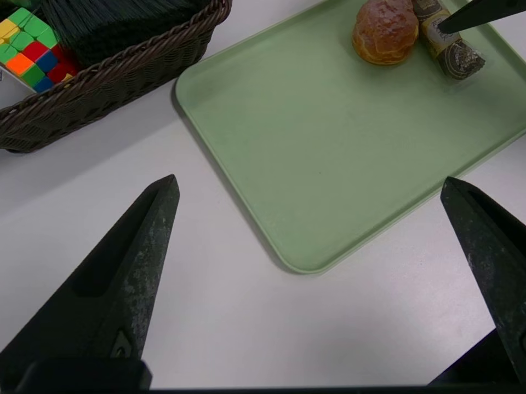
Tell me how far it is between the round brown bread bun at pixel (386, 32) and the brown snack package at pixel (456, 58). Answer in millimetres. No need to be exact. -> 88
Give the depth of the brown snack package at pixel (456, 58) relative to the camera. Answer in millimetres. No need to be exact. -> 396
